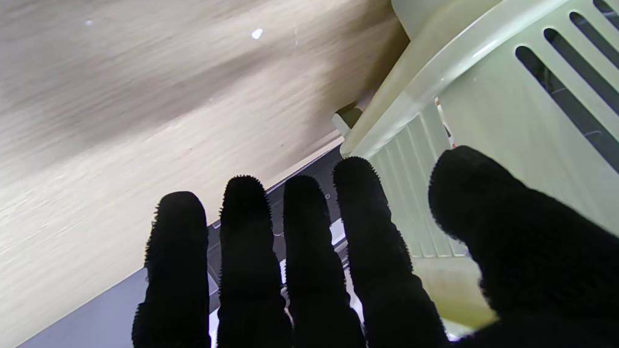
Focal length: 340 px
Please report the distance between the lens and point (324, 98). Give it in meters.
The depth is 0.310 meters.
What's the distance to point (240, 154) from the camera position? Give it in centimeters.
Maybe 29.9 centimeters.
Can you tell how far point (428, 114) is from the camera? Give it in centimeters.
20.8 centimeters or so.
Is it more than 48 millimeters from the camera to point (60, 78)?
yes
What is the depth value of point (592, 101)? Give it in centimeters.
Depth: 15.4 centimeters.
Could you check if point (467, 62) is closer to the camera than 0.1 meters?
no
